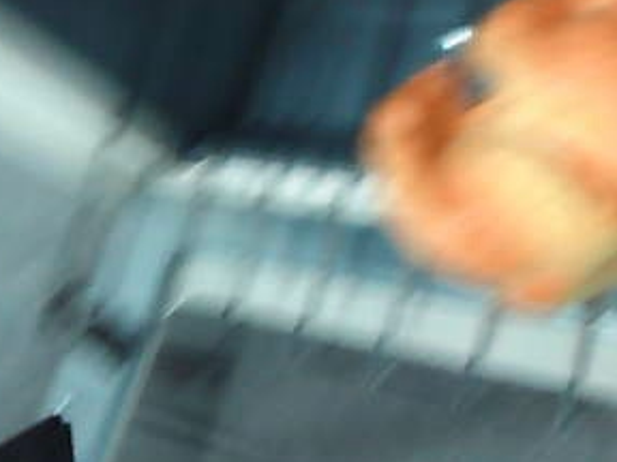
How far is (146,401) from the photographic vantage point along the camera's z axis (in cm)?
35.2

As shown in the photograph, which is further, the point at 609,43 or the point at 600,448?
the point at 600,448

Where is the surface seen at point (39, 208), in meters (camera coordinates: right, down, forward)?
(-0.115, -0.010, 0.423)

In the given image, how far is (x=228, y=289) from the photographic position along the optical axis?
352 mm

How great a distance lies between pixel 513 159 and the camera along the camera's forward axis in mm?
174

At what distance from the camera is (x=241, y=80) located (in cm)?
34.5

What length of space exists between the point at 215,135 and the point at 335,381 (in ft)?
0.305

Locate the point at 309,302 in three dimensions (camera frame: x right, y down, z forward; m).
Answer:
(0.000, 0.025, 0.331)

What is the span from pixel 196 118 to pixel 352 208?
0.071 meters

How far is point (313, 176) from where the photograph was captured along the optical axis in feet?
0.951

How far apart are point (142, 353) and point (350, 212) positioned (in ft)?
0.374

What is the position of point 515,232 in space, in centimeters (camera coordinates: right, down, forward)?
(3.8, 0.0, 17.7)

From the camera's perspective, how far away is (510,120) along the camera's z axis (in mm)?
175

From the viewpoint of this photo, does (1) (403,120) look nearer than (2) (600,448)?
Yes

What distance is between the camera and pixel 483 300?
29.6 centimetres

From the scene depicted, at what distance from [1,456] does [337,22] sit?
0.257m

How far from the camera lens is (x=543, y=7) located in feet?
0.575

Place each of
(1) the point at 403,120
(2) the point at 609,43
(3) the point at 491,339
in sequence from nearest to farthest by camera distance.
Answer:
(2) the point at 609,43 < (1) the point at 403,120 < (3) the point at 491,339

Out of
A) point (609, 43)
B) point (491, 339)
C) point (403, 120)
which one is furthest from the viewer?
point (491, 339)

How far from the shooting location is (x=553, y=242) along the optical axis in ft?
0.572

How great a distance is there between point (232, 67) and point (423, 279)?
102mm

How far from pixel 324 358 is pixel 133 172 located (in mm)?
88
